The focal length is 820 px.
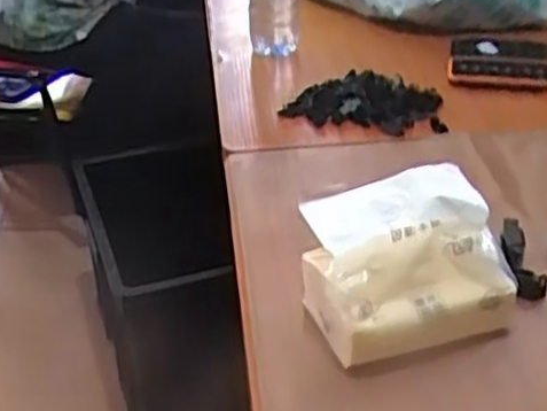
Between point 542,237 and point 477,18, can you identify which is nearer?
point 542,237

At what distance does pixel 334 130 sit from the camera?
0.935m

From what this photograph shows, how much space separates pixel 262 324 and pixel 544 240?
0.266 meters

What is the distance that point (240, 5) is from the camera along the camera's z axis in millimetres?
1501

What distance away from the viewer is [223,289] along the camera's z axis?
120.9cm

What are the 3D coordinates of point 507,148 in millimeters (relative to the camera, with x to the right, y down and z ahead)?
(251, -61, 883)

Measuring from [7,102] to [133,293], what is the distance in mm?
784

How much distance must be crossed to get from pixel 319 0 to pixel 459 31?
0.224 m

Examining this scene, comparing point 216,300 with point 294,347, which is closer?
point 294,347

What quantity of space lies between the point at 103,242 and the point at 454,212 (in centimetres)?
81.3

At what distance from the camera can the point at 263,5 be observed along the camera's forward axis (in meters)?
1.108

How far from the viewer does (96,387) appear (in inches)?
60.28

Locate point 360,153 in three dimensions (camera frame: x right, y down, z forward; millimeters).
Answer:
(96, -58, 905)

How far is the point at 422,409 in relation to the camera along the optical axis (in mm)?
552

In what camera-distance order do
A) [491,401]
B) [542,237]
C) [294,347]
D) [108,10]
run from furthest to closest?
[108,10] → [542,237] → [294,347] → [491,401]

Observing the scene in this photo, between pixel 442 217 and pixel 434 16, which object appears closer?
pixel 442 217

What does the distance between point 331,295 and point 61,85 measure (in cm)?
137.3

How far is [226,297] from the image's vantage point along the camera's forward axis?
4.001 ft

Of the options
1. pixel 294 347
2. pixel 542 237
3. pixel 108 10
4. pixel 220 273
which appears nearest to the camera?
pixel 294 347

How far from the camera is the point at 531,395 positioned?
1.874 feet

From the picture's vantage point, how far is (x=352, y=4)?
130.9 centimetres

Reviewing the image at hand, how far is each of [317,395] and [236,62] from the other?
2.159 ft

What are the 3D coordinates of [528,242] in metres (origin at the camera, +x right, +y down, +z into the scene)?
(0.220, 0.032, 0.712)
